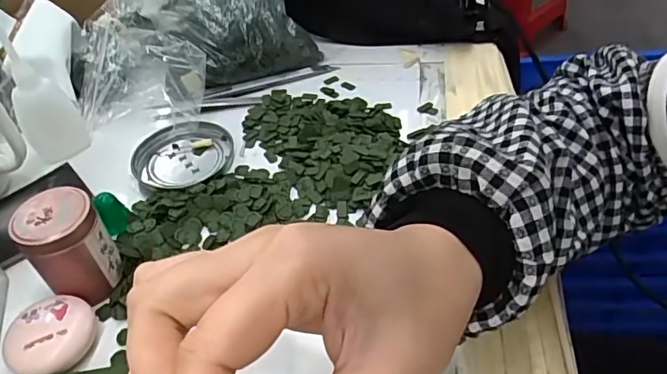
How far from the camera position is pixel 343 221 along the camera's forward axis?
36.9 cm

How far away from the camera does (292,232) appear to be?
0.540ft

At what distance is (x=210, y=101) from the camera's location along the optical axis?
0.469m

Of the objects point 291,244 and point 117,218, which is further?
point 117,218

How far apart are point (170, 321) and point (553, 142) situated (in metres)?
0.194

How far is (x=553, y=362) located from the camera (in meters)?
0.284

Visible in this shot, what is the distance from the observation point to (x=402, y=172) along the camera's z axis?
237 mm

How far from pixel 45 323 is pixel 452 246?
0.768 ft

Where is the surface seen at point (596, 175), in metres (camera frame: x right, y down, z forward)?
(0.141, -0.006, 0.283)

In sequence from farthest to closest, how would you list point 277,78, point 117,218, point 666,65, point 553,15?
point 553,15
point 277,78
point 117,218
point 666,65

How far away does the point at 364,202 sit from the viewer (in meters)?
0.370

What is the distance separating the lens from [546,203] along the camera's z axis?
215 millimetres

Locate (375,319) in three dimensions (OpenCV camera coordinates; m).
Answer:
(0.013, 0.042, 0.168)

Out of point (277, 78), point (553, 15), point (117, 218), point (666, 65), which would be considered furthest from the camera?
point (553, 15)

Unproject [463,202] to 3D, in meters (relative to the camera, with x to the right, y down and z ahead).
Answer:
(0.056, 0.007, 0.227)

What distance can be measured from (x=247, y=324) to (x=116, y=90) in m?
0.391

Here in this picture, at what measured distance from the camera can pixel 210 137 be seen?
447 mm

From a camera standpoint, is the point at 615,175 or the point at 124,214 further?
the point at 124,214

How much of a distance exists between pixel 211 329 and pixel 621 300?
536mm

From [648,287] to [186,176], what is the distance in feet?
1.492

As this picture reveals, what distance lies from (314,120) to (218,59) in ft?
0.360

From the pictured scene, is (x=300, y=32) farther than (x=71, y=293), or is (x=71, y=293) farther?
(x=300, y=32)

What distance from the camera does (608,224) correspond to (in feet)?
1.010
